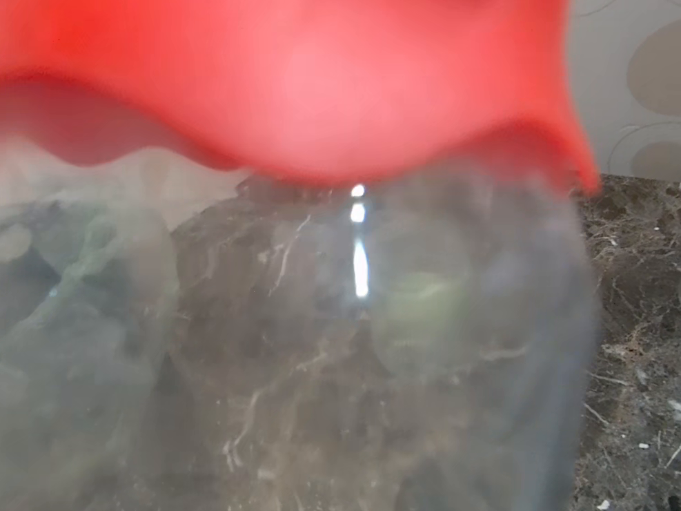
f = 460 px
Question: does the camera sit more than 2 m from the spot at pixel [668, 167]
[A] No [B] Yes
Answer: A

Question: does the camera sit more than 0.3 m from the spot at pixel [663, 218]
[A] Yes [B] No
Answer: A

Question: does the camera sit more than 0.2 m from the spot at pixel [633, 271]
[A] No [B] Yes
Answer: B

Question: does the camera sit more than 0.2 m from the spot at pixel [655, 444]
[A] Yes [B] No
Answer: A

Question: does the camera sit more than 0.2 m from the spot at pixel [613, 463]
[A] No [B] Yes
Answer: B

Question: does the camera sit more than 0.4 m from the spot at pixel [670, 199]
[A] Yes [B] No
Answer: A

